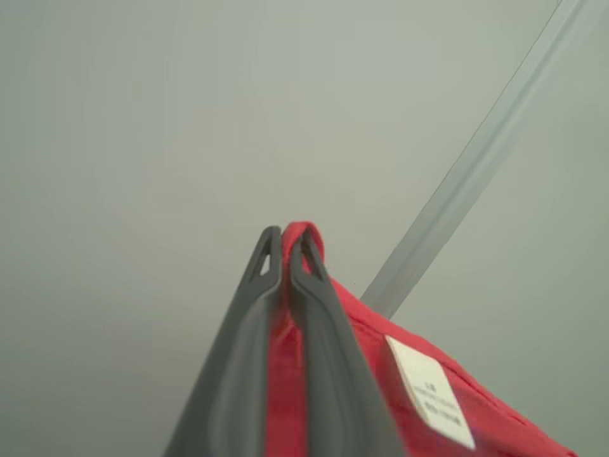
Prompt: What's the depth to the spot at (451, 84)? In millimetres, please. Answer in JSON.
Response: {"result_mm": 412}

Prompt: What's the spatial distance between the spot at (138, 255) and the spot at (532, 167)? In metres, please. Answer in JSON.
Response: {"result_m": 0.581}

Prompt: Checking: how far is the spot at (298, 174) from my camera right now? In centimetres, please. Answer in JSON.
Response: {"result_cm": 38.4}

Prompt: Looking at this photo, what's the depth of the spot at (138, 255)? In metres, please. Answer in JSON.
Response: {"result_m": 0.350}

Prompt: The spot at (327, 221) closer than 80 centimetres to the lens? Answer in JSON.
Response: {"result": true}

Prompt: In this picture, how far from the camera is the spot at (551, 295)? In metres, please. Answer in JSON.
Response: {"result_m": 0.618}

